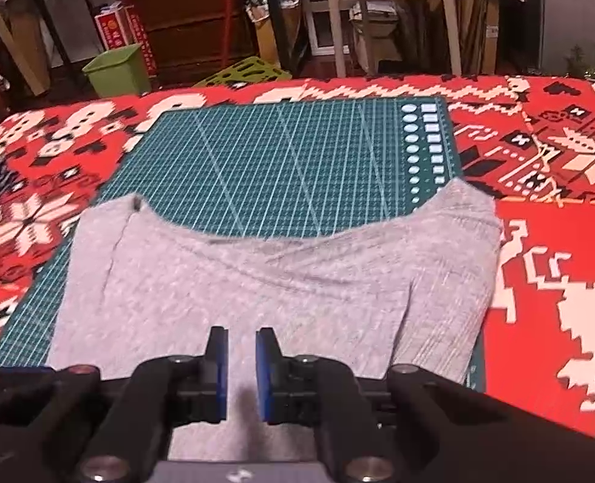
- Please compute the straight-line distance between point (x=336, y=372) and the green bin at (x=116, y=70).
- ~182.1 cm.
- From this vantage point, how far off is the green cutting mat at (x=286, y=158)?
- ~36.1 cm.
- the depth at point (x=582, y=9)?
- ~112.3 cm.
- Straight-line distance, the grey knit garment at (x=274, y=279) to the green cutting mat at (x=286, y=158)?
- ~15.1 cm.
- How far back from the lens is the grey knit garment at (x=274, y=279)?
- ~23.7 cm.
- Estimate depth: the red patterned tablecloth at (x=589, y=255).
- ~23.8 cm.
